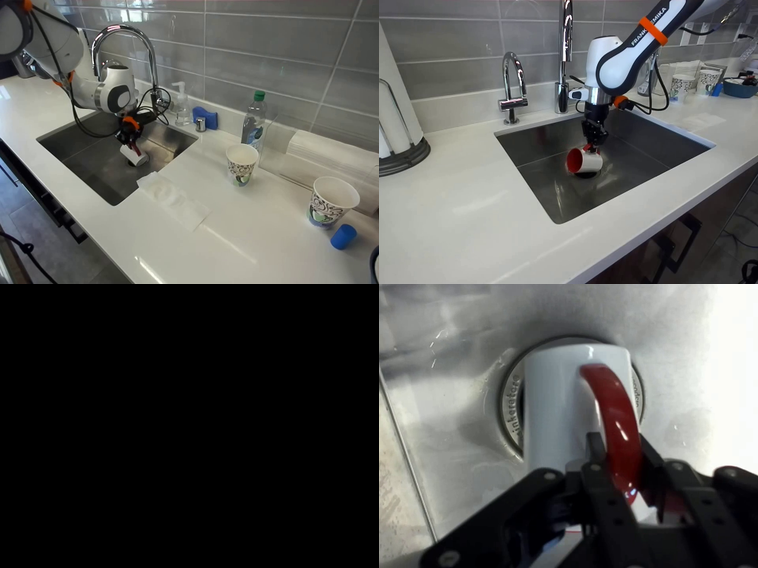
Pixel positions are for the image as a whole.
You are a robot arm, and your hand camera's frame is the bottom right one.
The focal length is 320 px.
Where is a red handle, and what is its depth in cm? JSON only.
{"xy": [616, 415], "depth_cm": 14.3}
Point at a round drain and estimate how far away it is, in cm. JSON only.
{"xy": [511, 406], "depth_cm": 25.6}
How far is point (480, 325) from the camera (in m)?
0.23
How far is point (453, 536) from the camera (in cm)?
8.9
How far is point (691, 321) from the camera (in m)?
0.23
